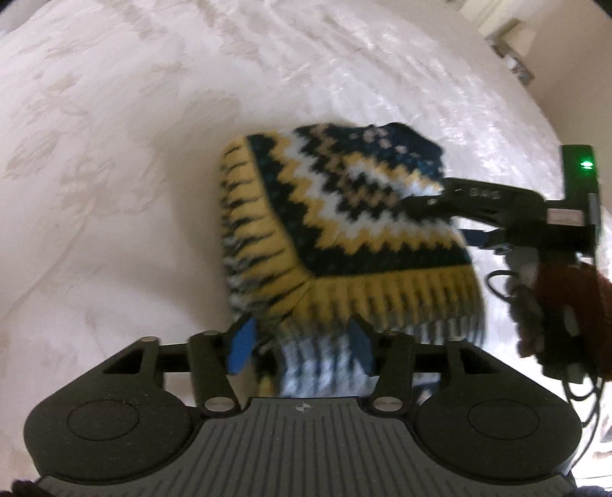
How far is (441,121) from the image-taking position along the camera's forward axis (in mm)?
304

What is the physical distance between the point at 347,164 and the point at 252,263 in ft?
0.309

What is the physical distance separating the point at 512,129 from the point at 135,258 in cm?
74.6

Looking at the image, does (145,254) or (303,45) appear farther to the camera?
(303,45)

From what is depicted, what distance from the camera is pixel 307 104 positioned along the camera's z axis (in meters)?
0.236

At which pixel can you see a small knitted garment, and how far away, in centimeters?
(337, 214), 16.5 centimeters

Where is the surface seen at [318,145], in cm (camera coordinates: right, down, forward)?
(0.9, -7.6, 18.6)

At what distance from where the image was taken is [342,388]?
0.132 metres

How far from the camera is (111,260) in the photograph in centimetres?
14.0

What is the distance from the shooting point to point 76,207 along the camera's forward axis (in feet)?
0.448

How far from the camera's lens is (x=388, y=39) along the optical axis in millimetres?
373

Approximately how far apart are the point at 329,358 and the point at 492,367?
82 mm

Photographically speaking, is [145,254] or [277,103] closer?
[145,254]

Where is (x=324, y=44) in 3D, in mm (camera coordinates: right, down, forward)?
(23, -250, 269)

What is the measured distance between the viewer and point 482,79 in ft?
1.906

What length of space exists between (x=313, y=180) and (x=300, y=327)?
88mm

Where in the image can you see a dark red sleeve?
(590, 306)

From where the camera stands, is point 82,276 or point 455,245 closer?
point 82,276

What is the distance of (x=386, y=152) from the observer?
20.5 centimetres

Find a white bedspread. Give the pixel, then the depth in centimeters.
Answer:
(115, 153), 15.7 centimeters
